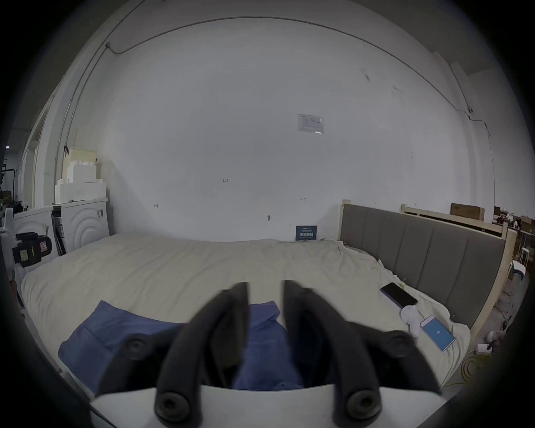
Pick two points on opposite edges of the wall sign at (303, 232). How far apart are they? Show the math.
Actual size ≈ 17.4 cm
Edges: (295, 233), (316, 232)
Apparent size = √((316 - 295)² + (233 - 232)²) = 21 px
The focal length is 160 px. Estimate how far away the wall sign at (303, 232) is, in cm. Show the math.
Depth = focal length × actual size / apparent size = 160 × 17.4 / 21 = 132.6 cm
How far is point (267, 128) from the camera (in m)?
1.13
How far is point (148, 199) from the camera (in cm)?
114.4
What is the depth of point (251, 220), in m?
1.22
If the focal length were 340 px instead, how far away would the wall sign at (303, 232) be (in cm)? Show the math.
Depth = focal length × actual size / apparent size = 340 × 17.4 / 21 = 281.7 cm
